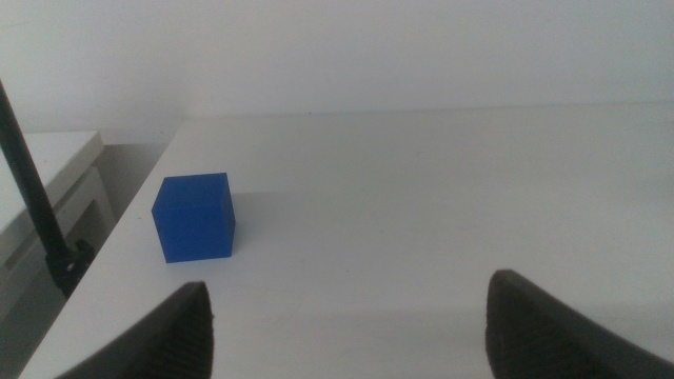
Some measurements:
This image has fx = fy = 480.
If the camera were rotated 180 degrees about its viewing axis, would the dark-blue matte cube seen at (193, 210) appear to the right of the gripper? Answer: Yes
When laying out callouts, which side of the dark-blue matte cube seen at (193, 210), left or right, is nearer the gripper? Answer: Right
